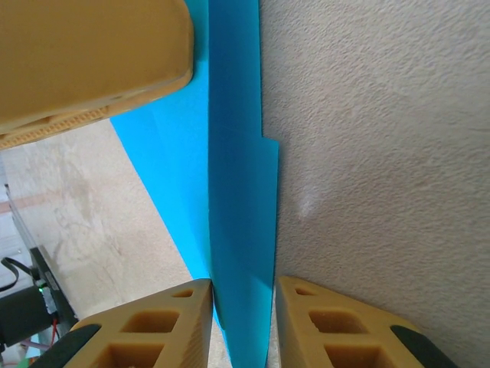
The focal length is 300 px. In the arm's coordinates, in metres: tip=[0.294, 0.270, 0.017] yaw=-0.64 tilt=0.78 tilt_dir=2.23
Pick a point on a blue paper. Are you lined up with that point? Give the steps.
Blue paper: pixel (203, 160)
Where the gripper would land if lowered straight down: (245, 291)
Error right in the image ≈ -0.005 m
Error up in the image ≈ 0.042 m
Image right, in the arm's axes = (cos(yaw), sin(yaw)) = (cos(-0.64), sin(-0.64)) = (0.802, -0.597)
Image up, in the arm's axes = (-sin(yaw), cos(yaw)) = (0.597, 0.802)
Move = error right × image right + error up × image up = -0.005 × (0.802, -0.597) + 0.042 × (0.597, 0.802) = (0.021, 0.037) m
Goal = tip + move = (0.294, 0.270) + (0.021, 0.037) = (0.315, 0.307) m
Length of the move = √(0.021² + 0.037²) = 0.043 m
Lined up (within 0.02 m)? 0.043 ≥ 0.02, so no
